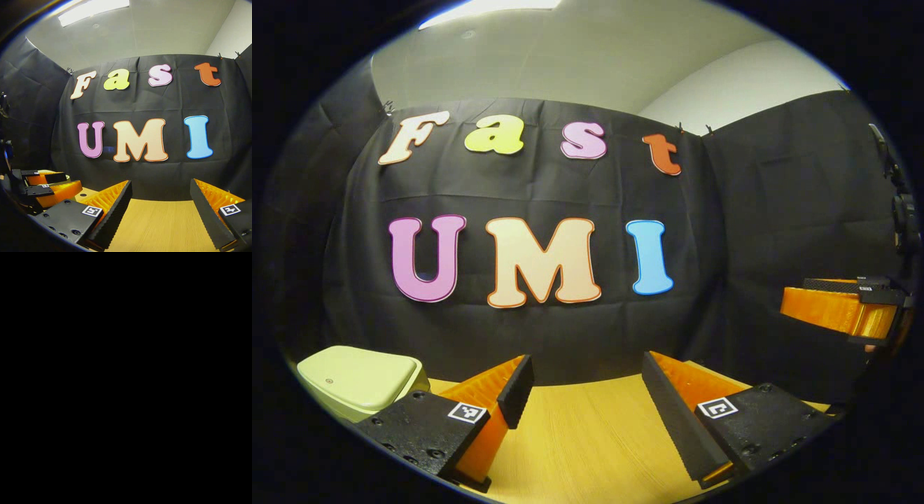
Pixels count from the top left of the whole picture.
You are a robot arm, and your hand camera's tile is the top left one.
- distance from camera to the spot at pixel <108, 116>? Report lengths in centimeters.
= 89.1
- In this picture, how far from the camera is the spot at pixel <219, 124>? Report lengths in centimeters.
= 58.2
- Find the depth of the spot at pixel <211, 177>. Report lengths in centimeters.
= 53.2
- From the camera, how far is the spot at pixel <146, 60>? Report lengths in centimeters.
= 92.8
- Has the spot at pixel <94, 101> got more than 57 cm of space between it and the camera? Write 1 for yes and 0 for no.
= 1
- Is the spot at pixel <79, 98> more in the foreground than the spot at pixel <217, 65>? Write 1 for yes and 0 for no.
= 0
